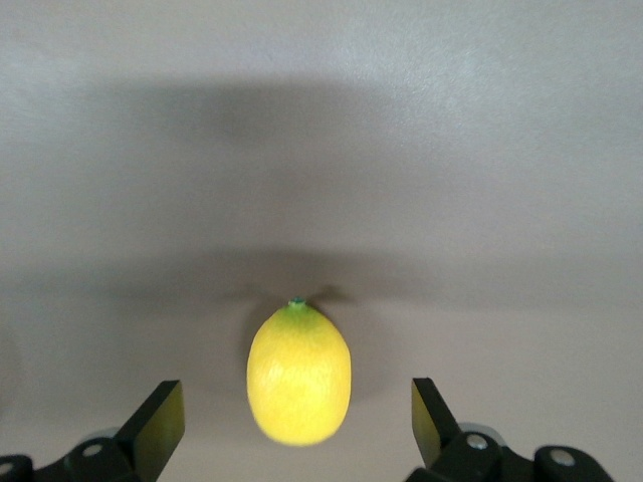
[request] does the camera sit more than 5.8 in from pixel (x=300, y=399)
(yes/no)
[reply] Yes
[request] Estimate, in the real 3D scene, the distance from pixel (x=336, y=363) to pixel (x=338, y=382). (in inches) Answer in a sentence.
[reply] Taking depth into account, pixel (x=336, y=363) and pixel (x=338, y=382) are 0.4 in apart.
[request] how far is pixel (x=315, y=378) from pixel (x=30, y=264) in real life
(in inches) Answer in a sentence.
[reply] A string stretched from pixel (x=30, y=264) to pixel (x=315, y=378) would measure 7.8 in.
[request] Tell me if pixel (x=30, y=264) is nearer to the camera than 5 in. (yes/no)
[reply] No
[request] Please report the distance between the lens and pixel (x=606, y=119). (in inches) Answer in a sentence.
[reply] The distance between the camera and pixel (x=606, y=119) comes out to 7.9 in.
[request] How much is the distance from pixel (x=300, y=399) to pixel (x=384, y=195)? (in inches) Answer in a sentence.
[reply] The direct distance between pixel (x=300, y=399) and pixel (x=384, y=195) works out to 4.8 in.
